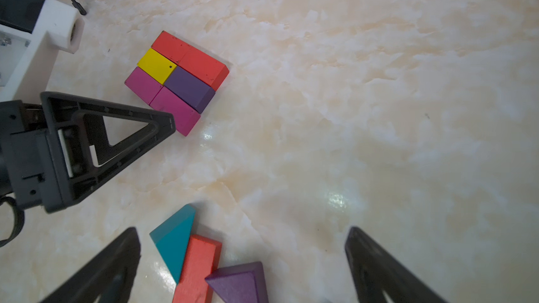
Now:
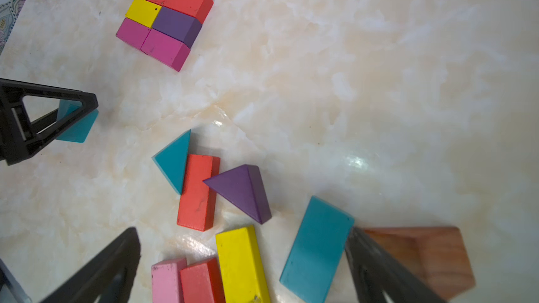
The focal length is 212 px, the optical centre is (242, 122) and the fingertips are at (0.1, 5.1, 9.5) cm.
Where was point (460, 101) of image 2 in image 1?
[464, 238]
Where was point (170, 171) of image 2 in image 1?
[168, 252]
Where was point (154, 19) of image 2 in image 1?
[167, 77]
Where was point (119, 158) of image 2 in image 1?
[110, 218]
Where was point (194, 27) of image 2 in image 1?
[208, 95]
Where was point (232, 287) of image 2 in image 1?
out of view
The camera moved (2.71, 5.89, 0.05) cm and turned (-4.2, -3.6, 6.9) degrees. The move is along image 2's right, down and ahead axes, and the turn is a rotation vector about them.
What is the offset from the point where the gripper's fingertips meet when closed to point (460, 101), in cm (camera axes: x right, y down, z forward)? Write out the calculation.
Same point in image 1: (464, 238)
Lens distortion: small, but non-square pixels can throw off triangulation
Estimated depth ≈ 14.6 cm
Right of the camera ≈ 15.1 cm
Down from the camera ≈ -1.3 cm
Offset = (right, down, depth) − fingertips = (15.1, -1.3, 14.6) − (0.1, 5.1, 9.5) = (15.0, -6.4, 5.1) cm
Between the fingers? no
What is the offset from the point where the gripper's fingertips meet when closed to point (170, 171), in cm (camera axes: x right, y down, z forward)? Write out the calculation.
Same point in image 1: (168, 252)
Lens distortion: small
With the camera's turn undone = (168, 252) rotated by (4.2, 3.6, -6.9) degrees = (200, 236)
Parallax in y = 236 − 171 = 65 px
Pixels from centre = 236 − 122 = 114 px
Depth = (focal length × move down − pixels from centre × move ahead) ÷ parallax = (212 × 5.89 − 114 × 0.05) ÷ 65 = (1248.68 − 5.7) ÷ 65 = 1242.98 ÷ 65 = 19.1 cm
Right of the camera ≈ -6.5 cm
Down from the camera ≈ 4.1 cm
Offset = (right, down, depth) − fingertips = (-6.5, 4.1, 19.1) − (0.1, 5.1, 9.5) = (-6.6, -1.0, 9.6) cm
Between the fingers? no
